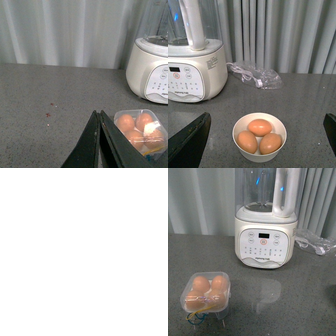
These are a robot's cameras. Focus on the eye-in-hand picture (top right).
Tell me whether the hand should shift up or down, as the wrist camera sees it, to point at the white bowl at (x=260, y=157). That's a move down.
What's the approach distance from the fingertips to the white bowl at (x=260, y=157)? 8.7 cm from the fingertips.
